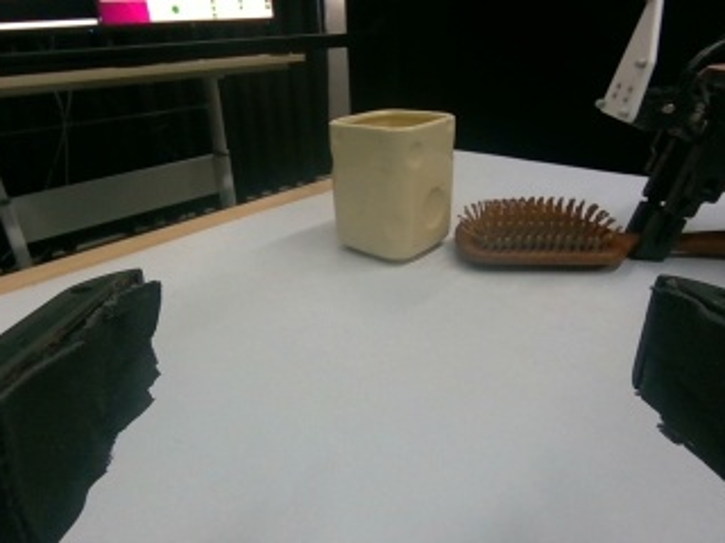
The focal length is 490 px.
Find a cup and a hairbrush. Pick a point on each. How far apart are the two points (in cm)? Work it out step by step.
Cup: pixel (390, 143), depth ≈ 35.9 cm
Hairbrush: pixel (558, 231), depth ≈ 38.0 cm
Difference across the image ≈ 14.6 cm
Depth difference = 38.0 - 35.9 = 2.1 cm
Total distance = √(difference across the image² + depth difference²) = √(14.6² + 2.1²) = 14.8 cm
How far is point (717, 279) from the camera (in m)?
0.358
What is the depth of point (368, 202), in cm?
39.1
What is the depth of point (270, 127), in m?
2.507
